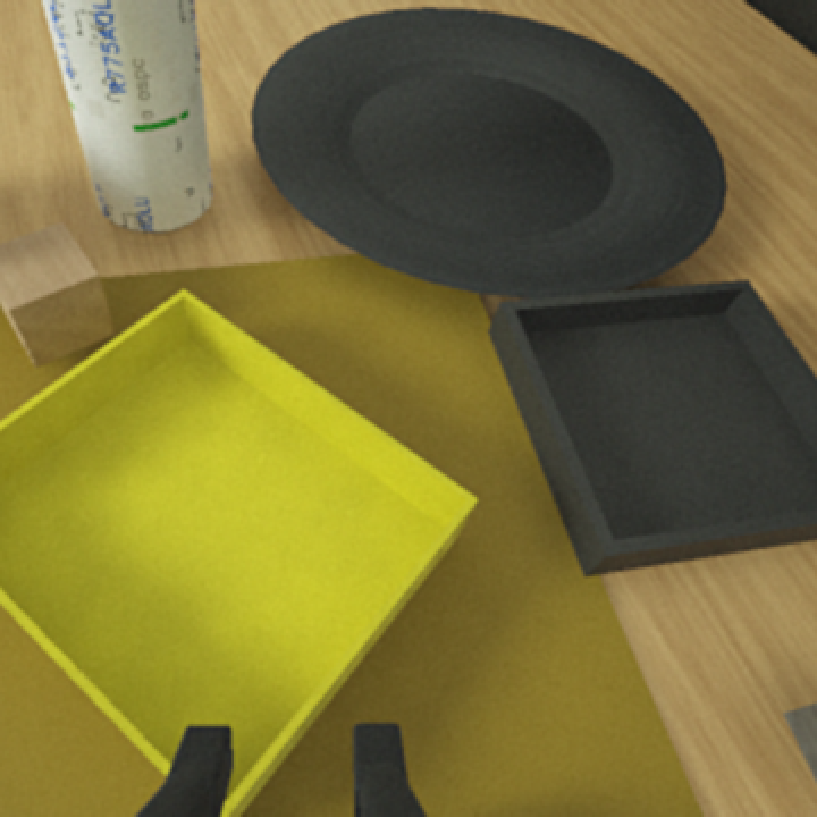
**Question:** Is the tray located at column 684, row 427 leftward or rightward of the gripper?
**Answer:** To center on the tray located at column 684, row 427, the arm must translate right.

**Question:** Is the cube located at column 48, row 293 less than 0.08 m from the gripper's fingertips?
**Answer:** no

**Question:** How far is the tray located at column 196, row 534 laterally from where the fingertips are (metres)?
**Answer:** Measured sideways from the fingers, the position of the tray located at column 196, row 534 is 0.040 m left.

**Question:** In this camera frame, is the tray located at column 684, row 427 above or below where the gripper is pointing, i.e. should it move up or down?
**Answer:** From the wrist cam's viewpoint, getting the tool on the tray located at column 684, row 427 means going up.

